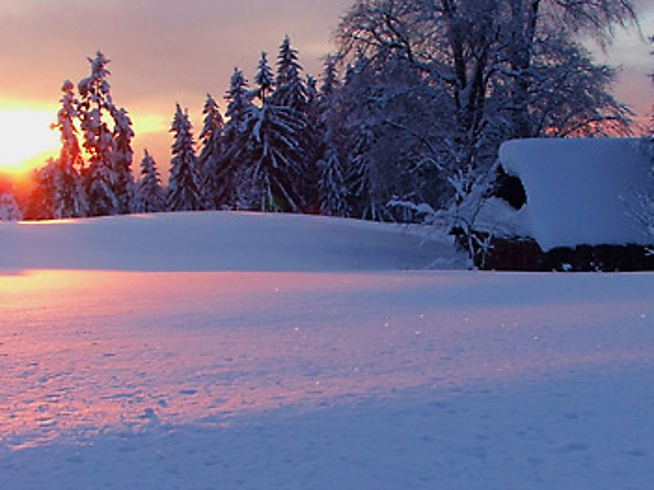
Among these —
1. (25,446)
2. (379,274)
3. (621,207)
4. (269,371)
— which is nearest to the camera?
(25,446)

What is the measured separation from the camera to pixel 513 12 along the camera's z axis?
2458cm

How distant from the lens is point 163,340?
7.70m

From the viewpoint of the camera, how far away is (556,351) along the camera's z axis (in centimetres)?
662

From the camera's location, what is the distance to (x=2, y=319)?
30.4ft

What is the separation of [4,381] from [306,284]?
682 centimetres

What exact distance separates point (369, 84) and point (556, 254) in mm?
8087

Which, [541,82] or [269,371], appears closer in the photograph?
[269,371]

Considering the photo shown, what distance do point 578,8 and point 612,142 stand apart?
5.48 m

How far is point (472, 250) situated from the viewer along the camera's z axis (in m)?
22.9

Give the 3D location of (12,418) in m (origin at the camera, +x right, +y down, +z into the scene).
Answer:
(-1.92, 1.06, 5.25)

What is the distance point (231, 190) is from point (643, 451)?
49251 mm

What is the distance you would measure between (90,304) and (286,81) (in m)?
40.2

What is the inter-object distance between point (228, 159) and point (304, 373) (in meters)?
43.7

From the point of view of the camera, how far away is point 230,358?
677cm

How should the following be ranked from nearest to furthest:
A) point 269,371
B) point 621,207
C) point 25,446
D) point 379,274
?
point 25,446, point 269,371, point 379,274, point 621,207

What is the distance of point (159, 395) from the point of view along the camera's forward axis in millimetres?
5643

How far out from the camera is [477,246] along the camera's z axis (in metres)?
24.1

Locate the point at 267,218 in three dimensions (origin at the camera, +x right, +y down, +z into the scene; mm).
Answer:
(-1967, -889, 28074)

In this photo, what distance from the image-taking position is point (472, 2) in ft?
78.7

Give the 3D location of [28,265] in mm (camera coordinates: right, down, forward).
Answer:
(-6158, 416, 17743)

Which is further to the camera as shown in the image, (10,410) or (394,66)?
(394,66)
